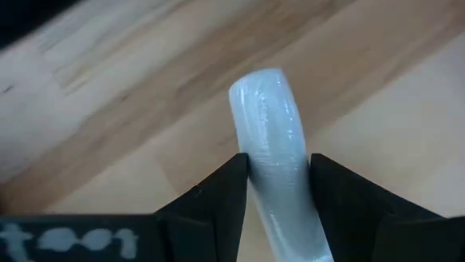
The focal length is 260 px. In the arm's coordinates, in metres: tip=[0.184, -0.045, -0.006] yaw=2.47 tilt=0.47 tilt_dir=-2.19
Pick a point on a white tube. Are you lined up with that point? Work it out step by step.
White tube: at (269, 122)
Where the gripper would land: (281, 165)
Gap right in the picture ≈ -0.004 m
Gap up in the picture ≈ 0.018 m
Picture right, in the arm's axes = (cos(yaw), sin(yaw)) = (cos(2.47), sin(2.47)) = (-0.783, 0.622)
Picture up, in the arm's axes = (-sin(yaw), cos(yaw)) = (-0.622, -0.783)
Move = gap right × picture right + gap up × picture up = -0.004 × (-0.783, 0.622) + 0.018 × (-0.622, -0.783) = (-0.008, -0.017) m
Target = tip + move = (0.184, -0.045) + (-0.008, -0.017) = (0.176, -0.062) m
Length of the move = √((-0.008)² + (-0.017)²) = 0.019 m
Lined up (within 0.02 m)? 0.019 < 0.02, so yes
